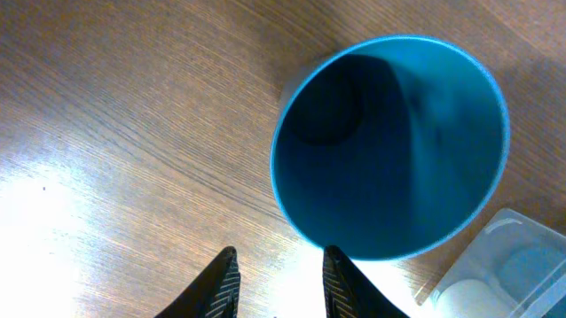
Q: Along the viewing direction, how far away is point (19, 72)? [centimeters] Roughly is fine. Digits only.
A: 25
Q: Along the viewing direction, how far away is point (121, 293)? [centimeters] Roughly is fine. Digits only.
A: 33
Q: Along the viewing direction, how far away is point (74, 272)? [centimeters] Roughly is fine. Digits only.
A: 32
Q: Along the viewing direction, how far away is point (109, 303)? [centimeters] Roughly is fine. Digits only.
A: 34
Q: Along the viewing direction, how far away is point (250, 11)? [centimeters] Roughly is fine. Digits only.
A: 24
